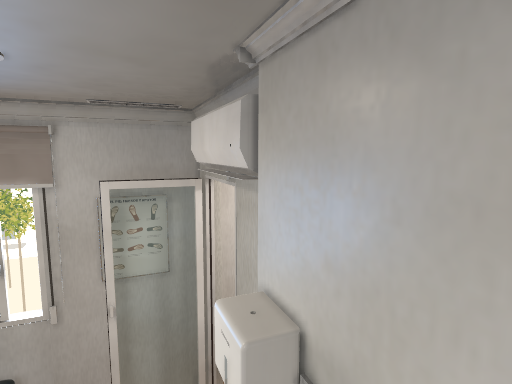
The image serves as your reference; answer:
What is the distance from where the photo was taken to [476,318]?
384mm

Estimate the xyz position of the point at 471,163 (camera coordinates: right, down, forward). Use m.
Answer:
(0.264, -0.035, 0.381)

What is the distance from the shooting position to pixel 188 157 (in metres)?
2.383

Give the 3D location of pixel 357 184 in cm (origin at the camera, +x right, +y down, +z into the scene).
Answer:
(18.6, -1.4, 57.0)

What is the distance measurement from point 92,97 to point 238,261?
4.222ft

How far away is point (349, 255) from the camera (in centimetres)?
59.9

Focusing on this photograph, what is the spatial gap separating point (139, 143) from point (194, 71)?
1170mm

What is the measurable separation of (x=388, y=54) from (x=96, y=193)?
2145 mm

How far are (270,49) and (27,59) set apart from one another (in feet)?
2.864

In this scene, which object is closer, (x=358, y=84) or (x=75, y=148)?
(x=358, y=84)

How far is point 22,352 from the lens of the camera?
2.104 meters

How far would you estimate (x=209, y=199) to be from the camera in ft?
7.492

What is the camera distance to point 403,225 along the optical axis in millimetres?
479

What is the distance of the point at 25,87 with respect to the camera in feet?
5.108

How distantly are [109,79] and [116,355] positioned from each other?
182.0cm

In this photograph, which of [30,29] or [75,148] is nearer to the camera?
[30,29]

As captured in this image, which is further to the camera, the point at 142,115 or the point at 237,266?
the point at 142,115

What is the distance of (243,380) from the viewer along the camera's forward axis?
0.732m

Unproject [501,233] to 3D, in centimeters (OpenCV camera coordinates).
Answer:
(28.0, 4.7, 35.4)

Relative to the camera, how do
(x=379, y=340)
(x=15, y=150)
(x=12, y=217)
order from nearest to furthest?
(x=379, y=340) < (x=15, y=150) < (x=12, y=217)

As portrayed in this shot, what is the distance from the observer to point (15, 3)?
675 millimetres

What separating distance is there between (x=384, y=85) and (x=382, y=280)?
12.68 inches

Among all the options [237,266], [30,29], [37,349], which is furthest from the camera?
[37,349]
